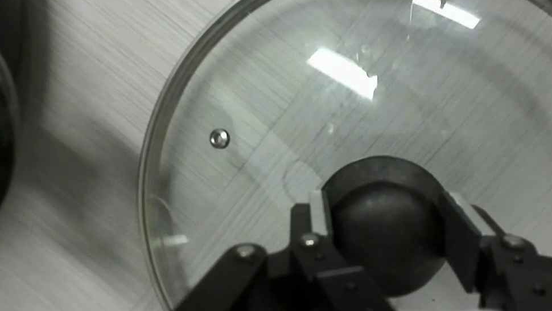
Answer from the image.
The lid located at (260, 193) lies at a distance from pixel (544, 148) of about 5.9 inches.
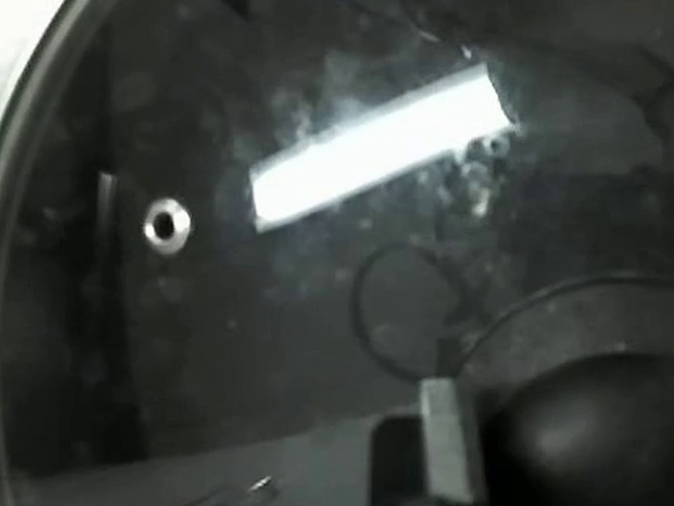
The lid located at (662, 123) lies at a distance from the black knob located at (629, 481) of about 2.6 inches.
